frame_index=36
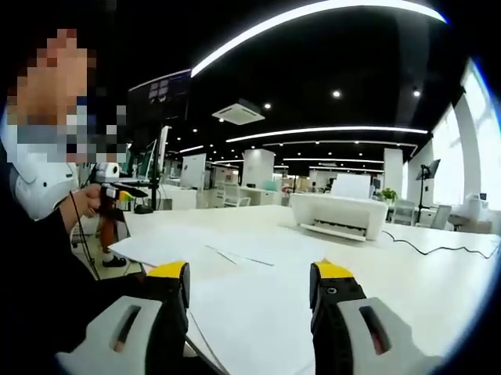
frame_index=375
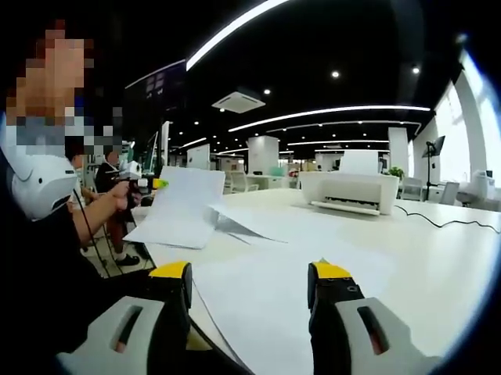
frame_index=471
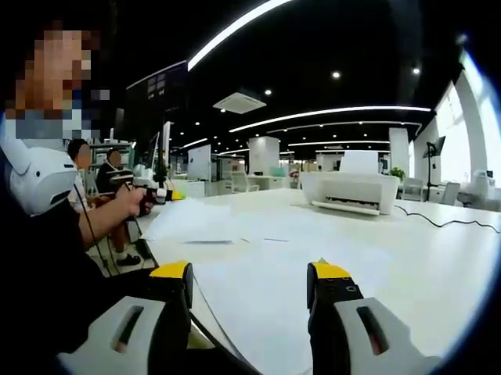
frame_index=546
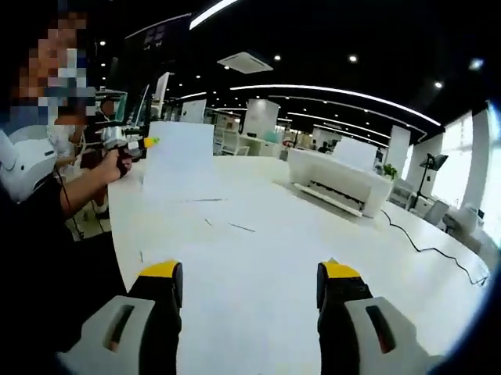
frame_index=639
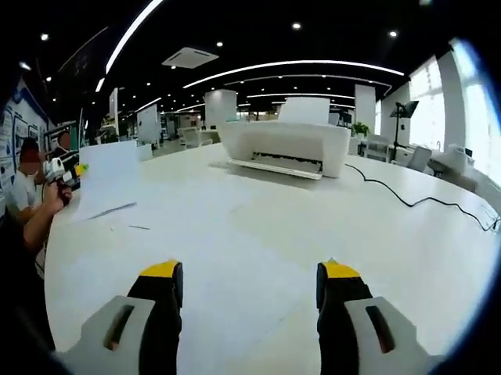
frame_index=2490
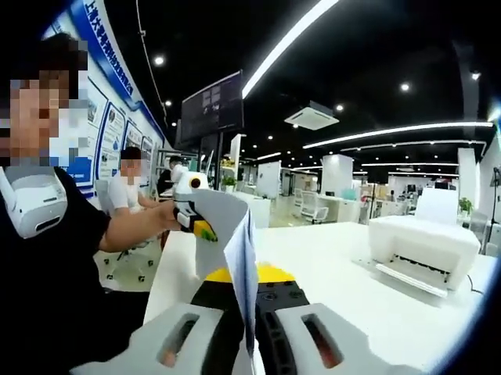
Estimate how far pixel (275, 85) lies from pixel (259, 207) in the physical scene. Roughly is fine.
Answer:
2317 millimetres
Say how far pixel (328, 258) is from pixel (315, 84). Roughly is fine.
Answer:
3083 millimetres
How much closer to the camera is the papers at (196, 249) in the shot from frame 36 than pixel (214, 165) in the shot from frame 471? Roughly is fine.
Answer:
5079 millimetres
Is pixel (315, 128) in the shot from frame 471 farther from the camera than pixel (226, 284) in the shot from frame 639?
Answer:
Yes
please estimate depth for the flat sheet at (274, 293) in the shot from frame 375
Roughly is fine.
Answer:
170 millimetres
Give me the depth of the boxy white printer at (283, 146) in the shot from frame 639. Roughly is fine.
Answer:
474 millimetres
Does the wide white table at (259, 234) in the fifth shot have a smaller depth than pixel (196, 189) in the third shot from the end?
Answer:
Yes
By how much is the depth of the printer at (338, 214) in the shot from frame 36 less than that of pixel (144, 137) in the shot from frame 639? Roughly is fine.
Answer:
1858 millimetres
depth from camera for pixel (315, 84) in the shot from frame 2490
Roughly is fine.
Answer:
2423 millimetres
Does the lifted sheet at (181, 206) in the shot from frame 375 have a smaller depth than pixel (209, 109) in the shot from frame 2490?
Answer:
Yes
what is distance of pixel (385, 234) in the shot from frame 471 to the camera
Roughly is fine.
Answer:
294 millimetres
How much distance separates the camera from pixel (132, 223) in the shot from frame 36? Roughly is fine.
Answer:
479 millimetres
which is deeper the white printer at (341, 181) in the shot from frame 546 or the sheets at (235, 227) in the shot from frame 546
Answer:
The white printer
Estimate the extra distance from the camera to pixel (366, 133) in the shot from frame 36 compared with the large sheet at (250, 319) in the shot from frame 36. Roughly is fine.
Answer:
3796 millimetres
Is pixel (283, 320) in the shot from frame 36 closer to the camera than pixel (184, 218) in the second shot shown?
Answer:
Yes
